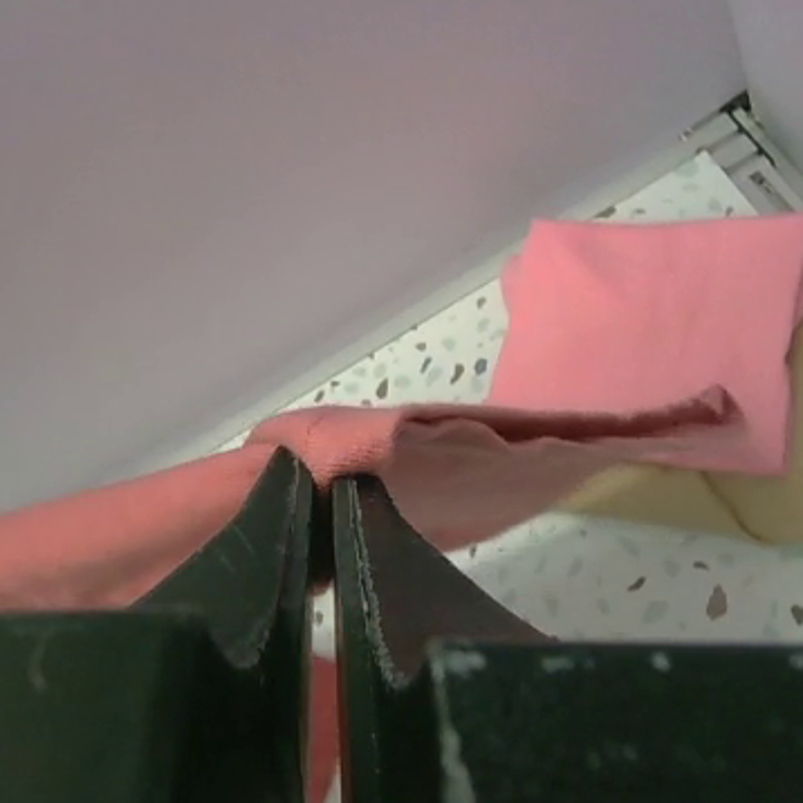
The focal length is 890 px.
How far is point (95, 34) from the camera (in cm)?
56.1
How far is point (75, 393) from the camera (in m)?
0.82
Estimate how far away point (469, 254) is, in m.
0.81
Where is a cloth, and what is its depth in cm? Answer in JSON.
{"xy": [631, 317], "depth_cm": 65.3}
